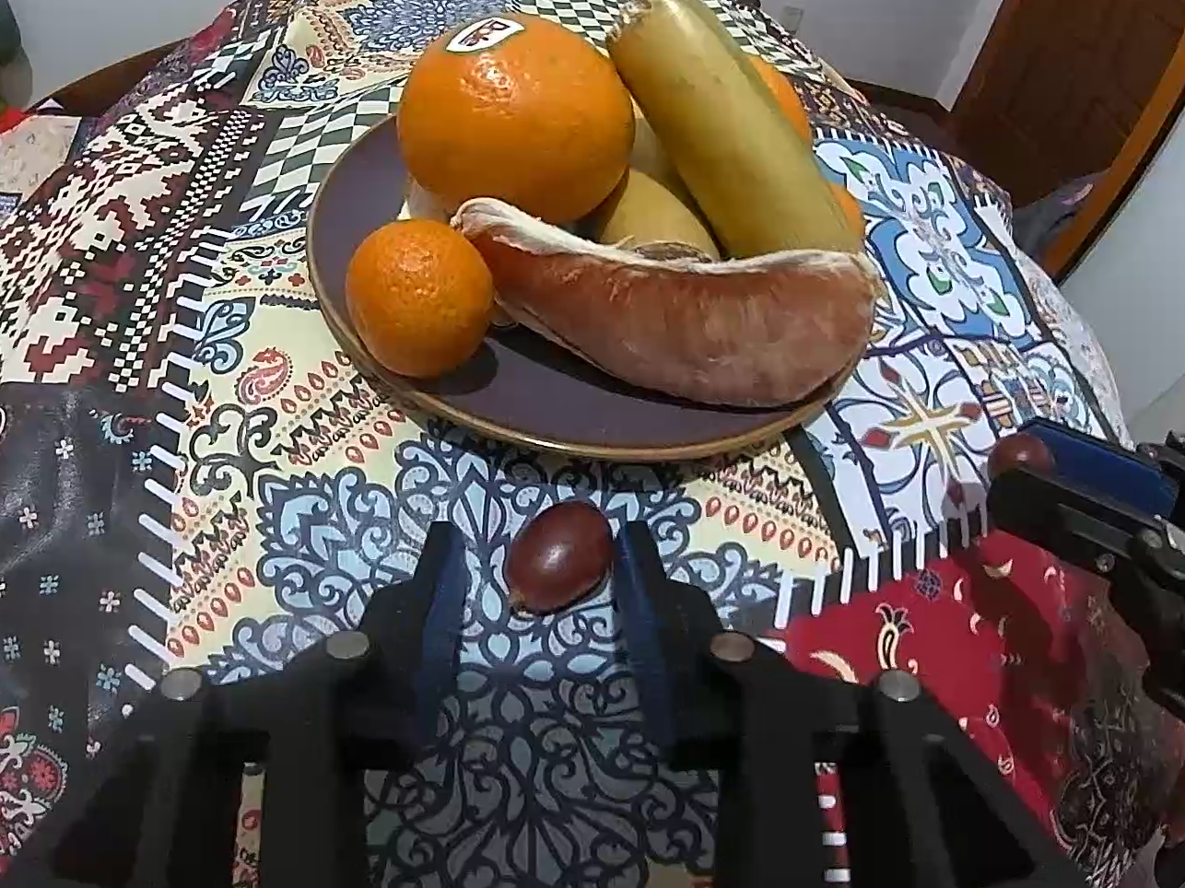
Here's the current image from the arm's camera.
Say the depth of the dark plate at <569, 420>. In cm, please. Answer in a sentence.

Seen from the camera, the dark plate at <569, 420> lies at a depth of 13.6cm.

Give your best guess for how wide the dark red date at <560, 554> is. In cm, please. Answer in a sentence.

Side to side, the width of the dark red date at <560, 554> is about 2.6cm.

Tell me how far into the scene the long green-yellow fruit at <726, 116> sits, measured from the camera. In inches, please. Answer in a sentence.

Measured from the camera, the long green-yellow fruit at <726, 116> is 5.1in away.

